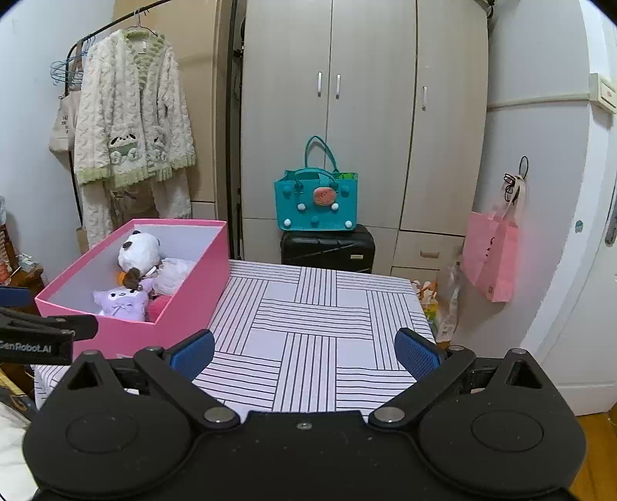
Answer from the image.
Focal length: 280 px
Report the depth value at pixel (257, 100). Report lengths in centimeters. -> roughly 101.6cm
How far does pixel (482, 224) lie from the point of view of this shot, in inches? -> roughly 36.5in
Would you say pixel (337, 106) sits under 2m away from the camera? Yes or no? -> yes
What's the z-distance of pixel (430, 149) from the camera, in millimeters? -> roughly 1054mm
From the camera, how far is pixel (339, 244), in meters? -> roughly 1.052m
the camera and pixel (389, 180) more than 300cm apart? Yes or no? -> no
